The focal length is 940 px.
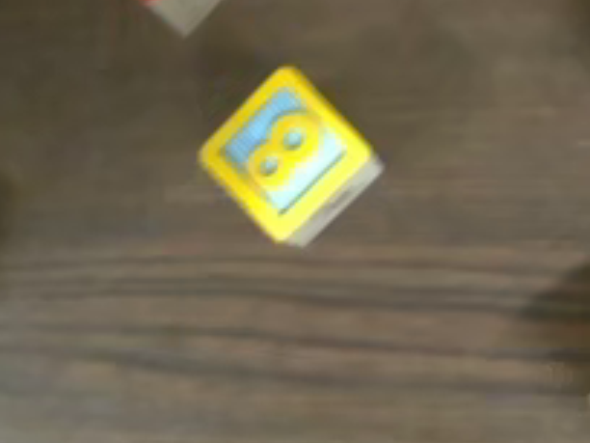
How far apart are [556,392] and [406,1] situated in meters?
0.109

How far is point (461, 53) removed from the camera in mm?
249

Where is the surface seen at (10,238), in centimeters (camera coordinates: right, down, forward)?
(-8.2, 0.5, 27.0)

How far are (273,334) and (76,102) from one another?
8.6 centimetres

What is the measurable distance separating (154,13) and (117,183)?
0.048 meters

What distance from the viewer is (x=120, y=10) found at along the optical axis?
0.878 feet

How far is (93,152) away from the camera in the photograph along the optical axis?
0.874ft

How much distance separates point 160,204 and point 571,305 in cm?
11.3

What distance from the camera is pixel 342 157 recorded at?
0.729 ft

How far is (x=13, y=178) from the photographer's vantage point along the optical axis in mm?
271

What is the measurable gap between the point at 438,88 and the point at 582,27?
3.9cm

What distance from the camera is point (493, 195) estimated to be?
0.245 metres

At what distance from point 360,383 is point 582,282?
63 mm

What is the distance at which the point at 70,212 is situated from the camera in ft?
0.874

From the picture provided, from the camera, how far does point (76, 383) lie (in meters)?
0.263

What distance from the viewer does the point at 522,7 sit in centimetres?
24.7

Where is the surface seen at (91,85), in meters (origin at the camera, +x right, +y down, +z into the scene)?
(-0.057, -0.038, 0.268)

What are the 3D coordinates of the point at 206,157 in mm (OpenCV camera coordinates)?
(-21, -15, 229)
